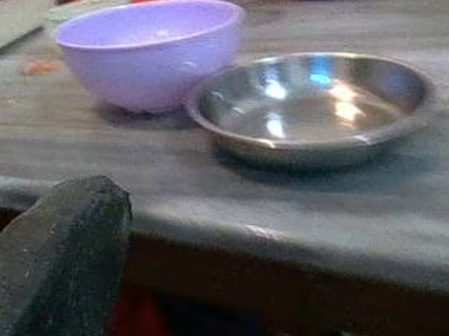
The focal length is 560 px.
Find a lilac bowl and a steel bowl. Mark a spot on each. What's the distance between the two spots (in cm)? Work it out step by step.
Lilac bowl: at (145, 53), depth ≈ 35.8 cm
Steel bowl: at (312, 108), depth ≈ 38.5 cm
Difference across the image ≈ 11.4 cm
Depth difference = 38.5 − 35.8 = 2.7 cm
Straight-line distance = √(difference across the image² + depth difference²) = √(11.4² + 2.7²) = 11.7 cm
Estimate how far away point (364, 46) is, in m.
0.519
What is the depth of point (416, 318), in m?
0.262
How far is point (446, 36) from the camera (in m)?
0.529
